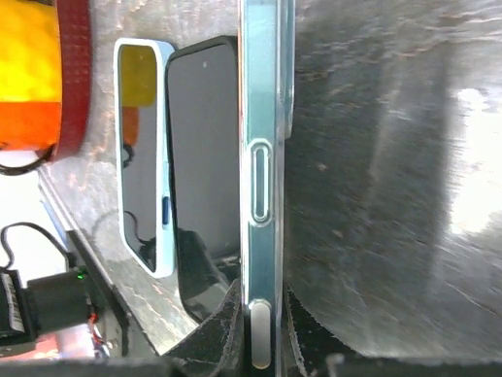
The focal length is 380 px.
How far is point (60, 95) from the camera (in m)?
0.328
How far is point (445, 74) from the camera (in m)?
0.104
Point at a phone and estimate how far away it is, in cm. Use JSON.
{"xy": [141, 58], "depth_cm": 22.3}
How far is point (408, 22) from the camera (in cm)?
10.9
